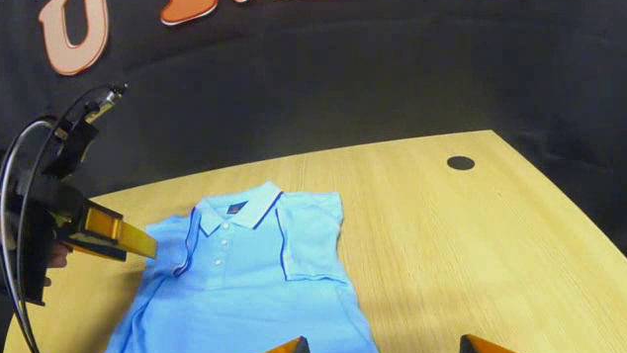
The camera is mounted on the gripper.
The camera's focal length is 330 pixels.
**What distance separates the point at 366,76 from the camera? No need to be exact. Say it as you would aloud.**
twenty-two inches

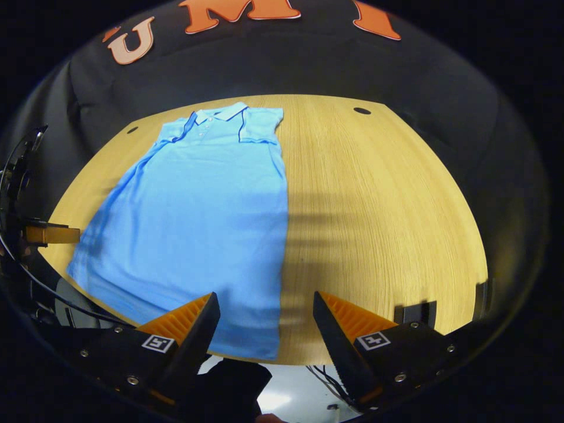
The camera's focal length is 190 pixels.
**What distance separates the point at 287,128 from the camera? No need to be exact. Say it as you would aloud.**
fourteen inches

